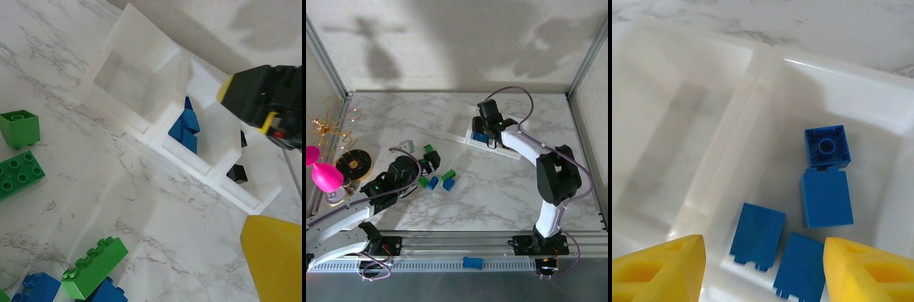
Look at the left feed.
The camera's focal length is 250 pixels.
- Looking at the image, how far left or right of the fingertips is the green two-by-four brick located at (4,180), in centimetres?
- I'd say 10.5 centimetres left.
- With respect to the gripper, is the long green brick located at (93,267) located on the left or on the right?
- I'm going with left.
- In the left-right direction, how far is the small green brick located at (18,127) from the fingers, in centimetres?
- 10.1 centimetres left, approximately.
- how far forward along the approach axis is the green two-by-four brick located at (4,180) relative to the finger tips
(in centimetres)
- 11.3 centimetres in the pointing direction.
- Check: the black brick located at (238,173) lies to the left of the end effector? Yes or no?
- No.
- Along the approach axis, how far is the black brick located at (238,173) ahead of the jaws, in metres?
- I'd say 0.298 metres.
